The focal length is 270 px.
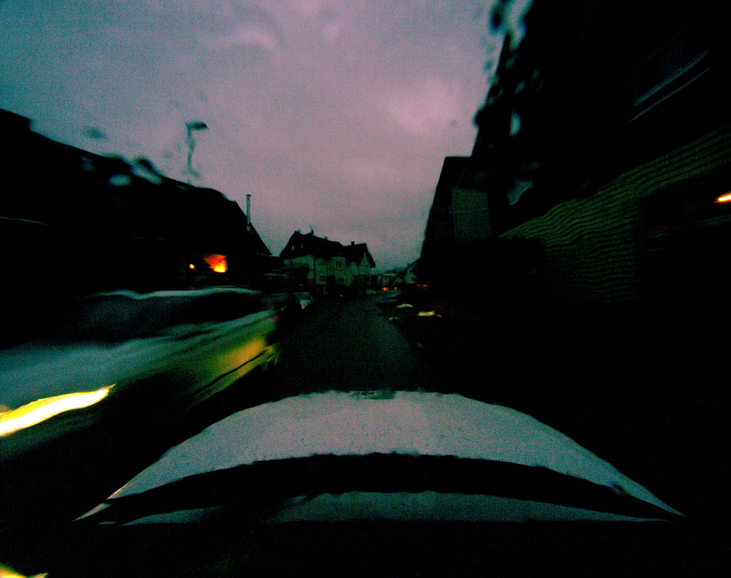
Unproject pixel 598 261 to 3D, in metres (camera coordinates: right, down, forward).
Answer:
(5.49, -0.61, 6.59)

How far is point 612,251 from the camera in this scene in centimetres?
621

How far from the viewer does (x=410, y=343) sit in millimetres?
7578

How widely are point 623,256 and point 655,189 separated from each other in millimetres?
1407

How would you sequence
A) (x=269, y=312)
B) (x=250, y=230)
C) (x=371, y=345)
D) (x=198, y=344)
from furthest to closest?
1. (x=250, y=230)
2. (x=371, y=345)
3. (x=269, y=312)
4. (x=198, y=344)

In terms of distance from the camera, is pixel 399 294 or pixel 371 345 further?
pixel 399 294

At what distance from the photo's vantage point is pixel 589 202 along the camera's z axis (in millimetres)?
6790

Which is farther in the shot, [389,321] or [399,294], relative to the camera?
[399,294]

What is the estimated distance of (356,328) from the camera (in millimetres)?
10812

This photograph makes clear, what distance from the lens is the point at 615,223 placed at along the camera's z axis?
6116mm

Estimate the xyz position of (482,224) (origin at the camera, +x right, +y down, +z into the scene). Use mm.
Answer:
(8457, -4656, 20627)

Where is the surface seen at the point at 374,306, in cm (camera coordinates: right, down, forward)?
(35, 166, 2368)

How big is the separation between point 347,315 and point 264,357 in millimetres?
11920

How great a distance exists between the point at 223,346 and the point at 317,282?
44.4 meters

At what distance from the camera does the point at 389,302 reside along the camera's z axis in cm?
2653

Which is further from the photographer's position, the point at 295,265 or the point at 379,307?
the point at 295,265

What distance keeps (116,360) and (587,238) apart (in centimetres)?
911

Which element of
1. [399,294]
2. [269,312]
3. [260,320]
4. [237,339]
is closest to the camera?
[237,339]

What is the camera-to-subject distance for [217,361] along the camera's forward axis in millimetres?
3359

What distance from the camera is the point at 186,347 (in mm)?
2963

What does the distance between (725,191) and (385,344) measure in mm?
6790

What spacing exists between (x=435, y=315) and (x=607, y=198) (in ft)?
27.0

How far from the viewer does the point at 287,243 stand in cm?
4945
